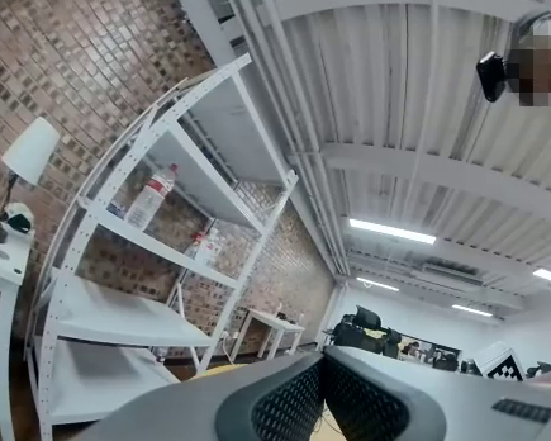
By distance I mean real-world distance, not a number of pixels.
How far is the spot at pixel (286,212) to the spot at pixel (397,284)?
3.4 meters.

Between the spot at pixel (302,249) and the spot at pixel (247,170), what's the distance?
1.9 meters.

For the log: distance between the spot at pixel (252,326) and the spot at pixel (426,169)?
2.8 meters.

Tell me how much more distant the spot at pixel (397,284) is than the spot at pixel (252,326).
1.4 meters.

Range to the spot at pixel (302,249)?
3.2 meters.

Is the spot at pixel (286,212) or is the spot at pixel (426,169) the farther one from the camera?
The spot at pixel (286,212).

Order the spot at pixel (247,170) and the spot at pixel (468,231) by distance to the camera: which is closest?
The spot at pixel (247,170).

